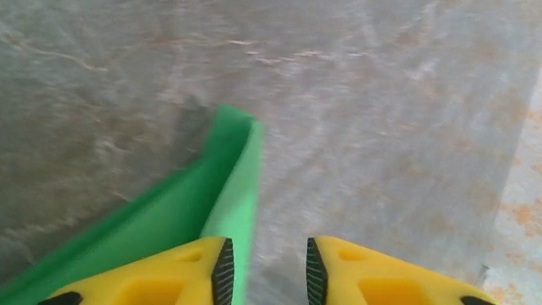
1. Forward distance along the approach axis, fingertips to the green paper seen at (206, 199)?
0.4 inches
2. If I want the fingers aimed exactly at the green paper, how do I shift them without going forward?
0.6 inches left / 0.3 inches up
